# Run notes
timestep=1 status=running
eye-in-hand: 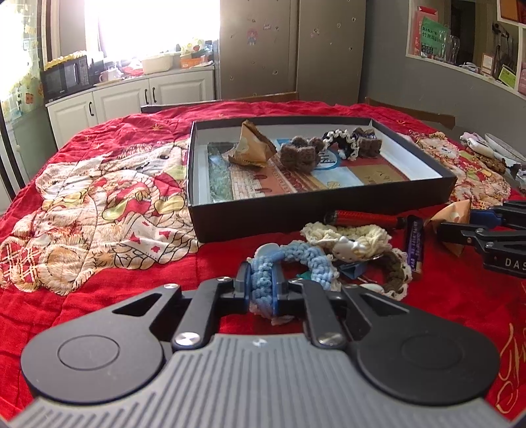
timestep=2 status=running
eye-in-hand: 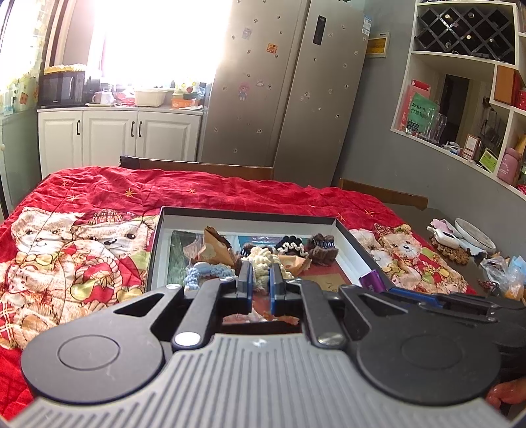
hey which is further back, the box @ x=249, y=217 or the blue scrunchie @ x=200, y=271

The box

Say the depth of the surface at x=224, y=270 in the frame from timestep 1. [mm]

184 millimeters

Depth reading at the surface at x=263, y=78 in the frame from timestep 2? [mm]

1243 millimeters

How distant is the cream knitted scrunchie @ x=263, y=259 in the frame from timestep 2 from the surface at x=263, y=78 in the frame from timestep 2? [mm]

1329 millimeters

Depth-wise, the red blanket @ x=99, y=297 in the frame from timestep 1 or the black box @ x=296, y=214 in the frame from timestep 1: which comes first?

The red blanket

